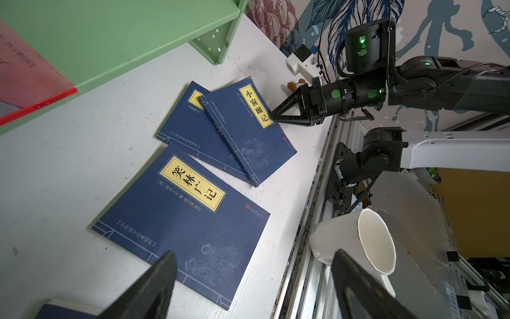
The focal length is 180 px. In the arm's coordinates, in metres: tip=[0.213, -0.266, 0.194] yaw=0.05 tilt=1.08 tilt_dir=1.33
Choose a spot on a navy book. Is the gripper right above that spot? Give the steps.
Navy book: at (181, 212)
Where the gripper would land: (188, 267)
Error right in the picture: about -0.020 m
Error up in the picture: about 0.061 m
Picture right, in the arm's axes = (cos(yaw), sin(yaw)) = (cos(0.05), sin(0.05)) = (0.999, 0.050)
Picture up, in the arm's axes = (-sin(yaw), cos(yaw)) = (-0.050, 0.999)
Move = error right * picture right + error up * picture up = -0.020 * (0.999, 0.050) + 0.061 * (-0.050, 0.999) = (-0.023, 0.060) m
Goal = tip + move = (0.213, -0.266) + (-0.023, 0.060) = (0.190, -0.206) m
Distance to move = sqrt((-0.023)^2 + 0.060^2) = 0.064 m
Lined up (within 0.02 m)? 0.064 >= 0.02, so no
